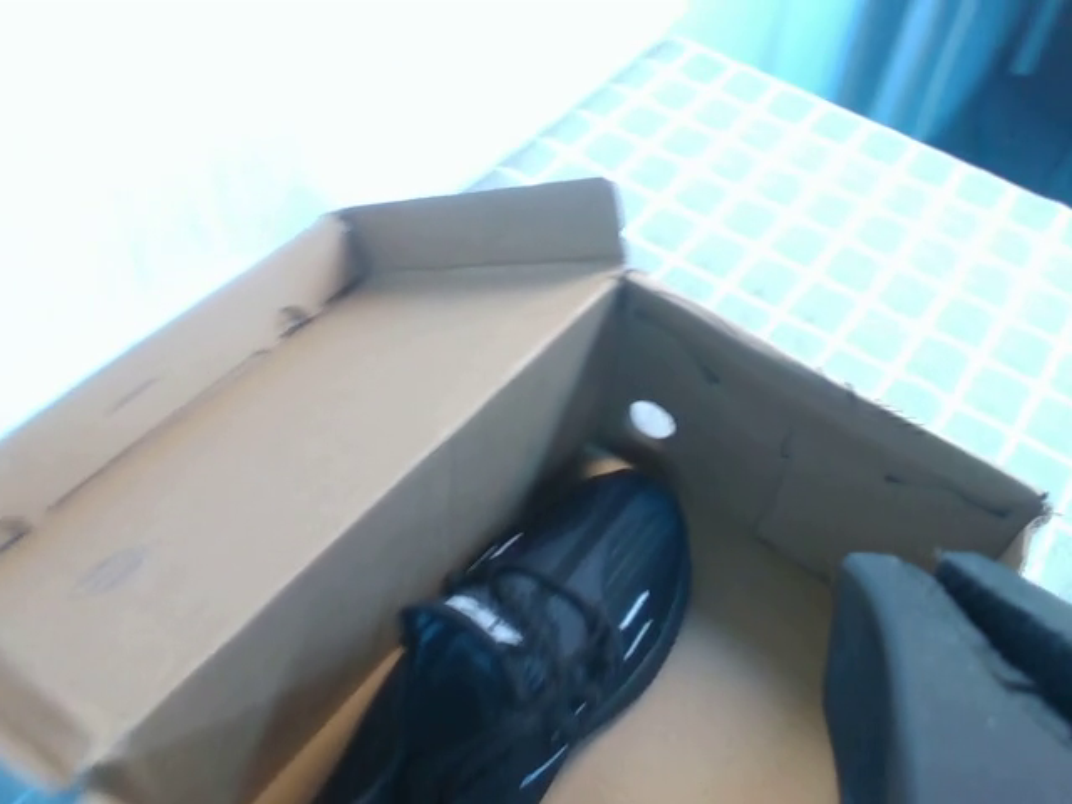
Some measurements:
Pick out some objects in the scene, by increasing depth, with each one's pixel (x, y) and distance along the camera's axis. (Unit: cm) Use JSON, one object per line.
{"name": "brown cardboard shoebox", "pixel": [215, 543], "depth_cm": 39.9}
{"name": "black shoe", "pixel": [565, 620], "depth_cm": 42.1}

